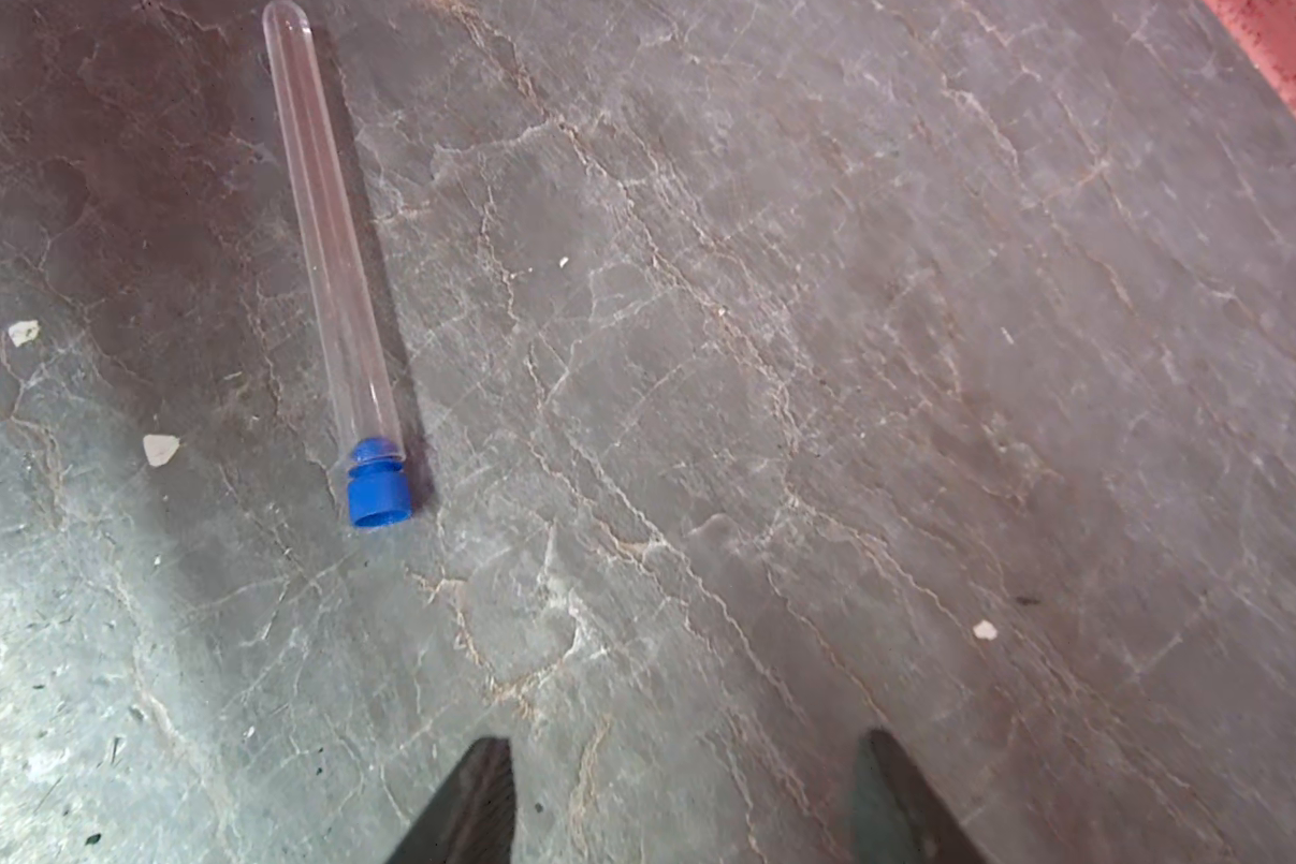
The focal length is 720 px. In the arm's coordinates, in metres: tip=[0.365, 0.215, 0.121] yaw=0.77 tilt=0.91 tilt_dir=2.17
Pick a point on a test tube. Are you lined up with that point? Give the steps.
Test tube: at (352, 349)
Where the gripper would land if it went straight down: (590, 761)
Gap right in the picture ~ -0.077 m
Gap up in the picture ~ 0.101 m
Picture right, in the arm's axes = (cos(yaw), sin(yaw)) = (cos(0.77), sin(0.77)) = (0.718, 0.696)
Picture up, in the arm's axes = (-sin(yaw), cos(yaw)) = (-0.696, 0.718)
Move = gap right * picture right + gap up * picture up = -0.077 * (0.718, 0.696) + 0.101 * (-0.696, 0.718) = (-0.126, 0.019) m
Goal = tip + move = (0.365, 0.215) + (-0.126, 0.019) = (0.239, 0.234) m
Distance to move = sqrt((-0.126)**2 + 0.019**2) = 0.127 m
Lined up (within 0.02 m)? 0.127 >= 0.02, so no
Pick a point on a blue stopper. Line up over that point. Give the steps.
Blue stopper: at (380, 497)
Where the gripper would land if it went straight down: (590, 761)
Gap right in the picture ~ -0.060 m
Gap up in the picture ~ 0.058 m
Picture right, in the arm's axes = (cos(yaw), sin(yaw)) = (cos(0.77), sin(0.77)) = (0.718, 0.696)
Picture up, in the arm's axes = (-sin(yaw), cos(yaw)) = (-0.696, 0.718)
Move = gap right * picture right + gap up * picture up = -0.060 * (0.718, 0.696) + 0.058 * (-0.696, 0.718) = (-0.083, 0.000) m
Goal = tip + move = (0.365, 0.215) + (-0.083, 0.000) = (0.282, 0.215) m
Distance to move = sqrt((-0.083)**2 + 0.000**2) = 0.083 m
Already lined up (within 0.02 m)? 0.083 >= 0.02, so no
